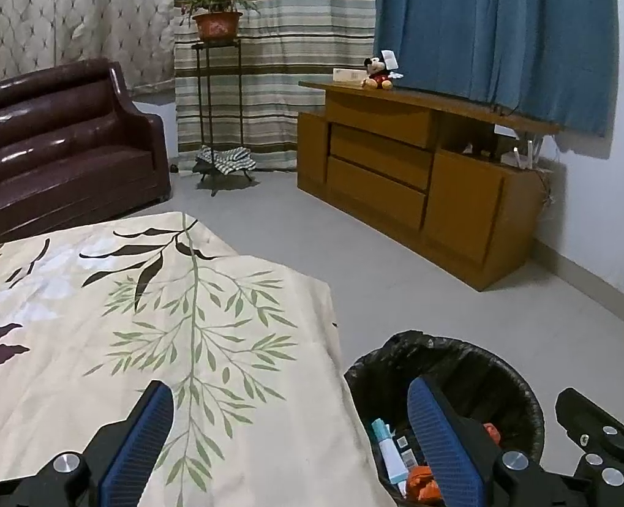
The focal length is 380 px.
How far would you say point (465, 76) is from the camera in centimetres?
170.5

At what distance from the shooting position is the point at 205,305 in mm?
335

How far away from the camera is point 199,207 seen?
2.099 meters

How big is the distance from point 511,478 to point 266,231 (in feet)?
5.934

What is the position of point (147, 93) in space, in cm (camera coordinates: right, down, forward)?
(-117.0, -119.5, 238.9)

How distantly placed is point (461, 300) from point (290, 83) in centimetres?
179.3

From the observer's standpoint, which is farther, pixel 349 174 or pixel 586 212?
pixel 349 174

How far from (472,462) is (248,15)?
2.702 m

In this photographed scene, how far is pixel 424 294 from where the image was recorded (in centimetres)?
141.0

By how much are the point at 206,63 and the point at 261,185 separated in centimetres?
88.7

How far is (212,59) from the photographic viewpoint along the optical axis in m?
2.157

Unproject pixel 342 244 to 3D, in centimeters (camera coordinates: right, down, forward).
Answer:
(13.9, -4.5, 174.4)

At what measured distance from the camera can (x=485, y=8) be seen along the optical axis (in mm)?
1459

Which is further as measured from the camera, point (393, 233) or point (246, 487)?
point (393, 233)

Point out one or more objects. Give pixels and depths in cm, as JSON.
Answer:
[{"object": "bin", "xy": [510, 373], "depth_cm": 40.0}, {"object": "floral bedcover", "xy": [70, 343], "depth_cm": 27.7}, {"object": "dark brown leather sofa", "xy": [27, 153], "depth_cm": 171.9}]

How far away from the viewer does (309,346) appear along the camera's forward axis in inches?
11.64

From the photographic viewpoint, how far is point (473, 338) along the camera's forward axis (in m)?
1.191

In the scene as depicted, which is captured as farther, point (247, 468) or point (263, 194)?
point (263, 194)
